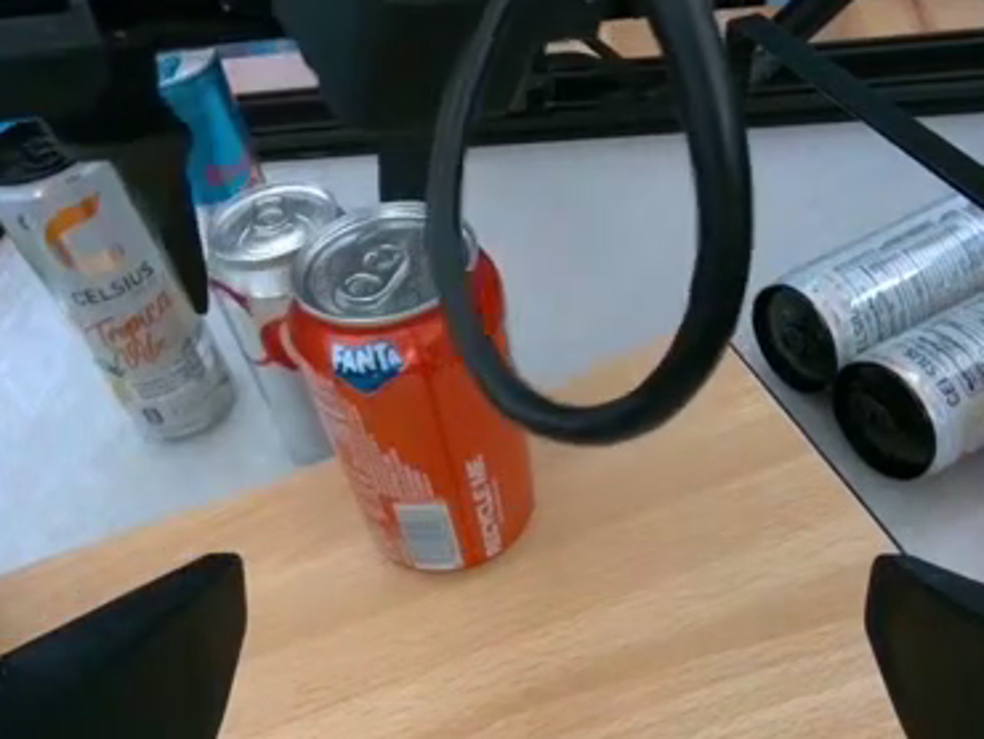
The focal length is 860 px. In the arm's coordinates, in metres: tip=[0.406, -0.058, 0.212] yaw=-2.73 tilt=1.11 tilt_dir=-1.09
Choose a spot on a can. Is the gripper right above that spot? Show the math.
Can: at (413, 392)
Spot straight below the gripper: below the image
Offset right in the image ~ -0.036 m
Offset up in the image ~ 0.117 m
Image right, in the arm's axes = (cos(yaw), sin(yaw)) = (cos(-2.73), sin(-2.73)) = (-0.916, -0.400)
Image up, in the arm's axes = (-sin(yaw), cos(yaw)) = (0.400, -0.916)
Move = offset right * image right + offset up * image up = -0.036 * (-0.916, -0.400) + 0.117 * (0.400, -0.916) = (0.080, -0.093) m
Goal = tip + move = (0.406, -0.058) + (0.080, -0.093) = (0.486, -0.151) m
Distance to move = sqrt(0.080**2 + (-0.093)**2) = 0.123 m
Lined up (within 0.02 m)? 0.123 >= 0.02, so no
